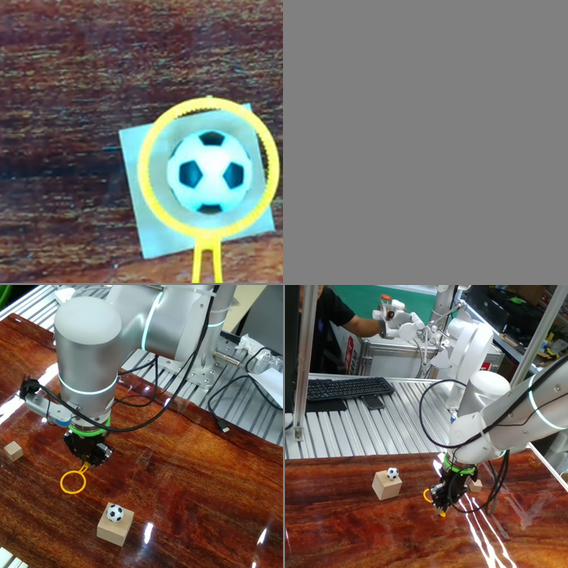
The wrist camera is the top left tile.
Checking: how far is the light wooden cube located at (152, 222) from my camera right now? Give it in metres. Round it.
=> ~0.28 m.
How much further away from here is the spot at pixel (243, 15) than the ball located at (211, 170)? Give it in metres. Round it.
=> ~0.09 m.
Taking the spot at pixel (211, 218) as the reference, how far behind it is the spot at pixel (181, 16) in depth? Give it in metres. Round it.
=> ~0.09 m.
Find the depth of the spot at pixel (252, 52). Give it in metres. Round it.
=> ~0.34 m.
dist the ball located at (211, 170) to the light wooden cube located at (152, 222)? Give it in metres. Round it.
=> ~0.05 m.
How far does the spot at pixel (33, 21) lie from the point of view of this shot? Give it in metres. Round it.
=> ~0.34 m.
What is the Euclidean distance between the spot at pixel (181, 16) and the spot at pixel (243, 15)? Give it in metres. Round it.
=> ~0.03 m.
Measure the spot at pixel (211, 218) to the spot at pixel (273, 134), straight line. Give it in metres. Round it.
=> ~0.10 m.
